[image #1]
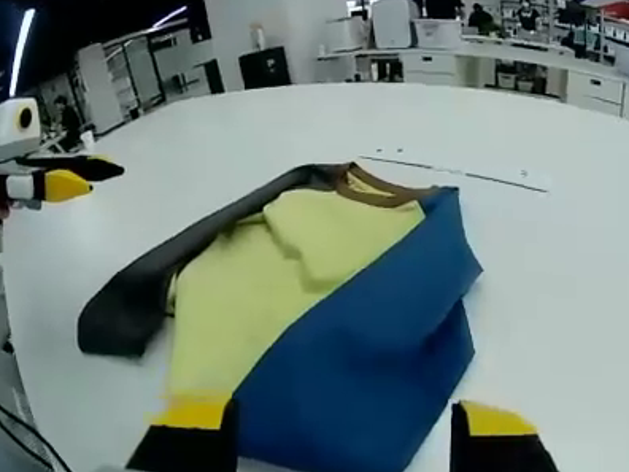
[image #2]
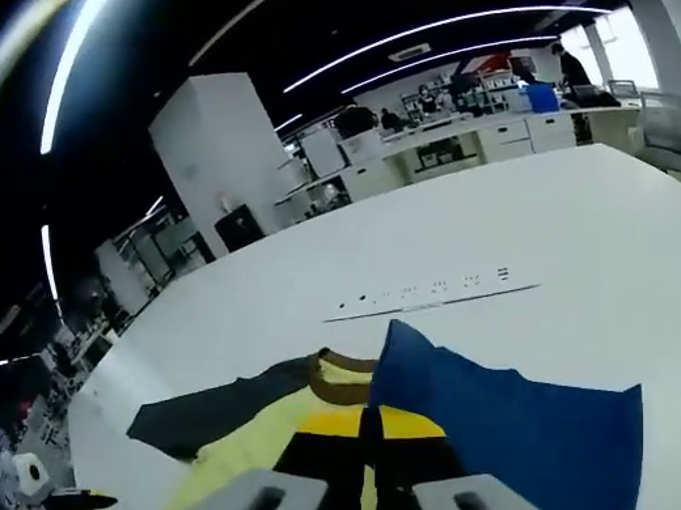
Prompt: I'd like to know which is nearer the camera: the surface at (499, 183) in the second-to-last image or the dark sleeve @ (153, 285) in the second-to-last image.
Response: dark sleeve @ (153, 285) in the second-to-last image

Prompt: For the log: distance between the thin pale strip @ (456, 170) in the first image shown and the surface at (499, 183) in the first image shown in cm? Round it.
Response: 7

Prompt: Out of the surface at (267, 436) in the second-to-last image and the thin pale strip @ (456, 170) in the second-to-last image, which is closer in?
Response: surface at (267, 436) in the second-to-last image

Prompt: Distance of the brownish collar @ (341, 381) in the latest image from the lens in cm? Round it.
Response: 26

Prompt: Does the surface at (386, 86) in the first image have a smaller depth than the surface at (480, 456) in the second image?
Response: no

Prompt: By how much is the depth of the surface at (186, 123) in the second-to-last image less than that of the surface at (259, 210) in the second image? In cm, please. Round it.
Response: 156

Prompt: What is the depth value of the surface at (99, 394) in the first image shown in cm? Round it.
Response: 23

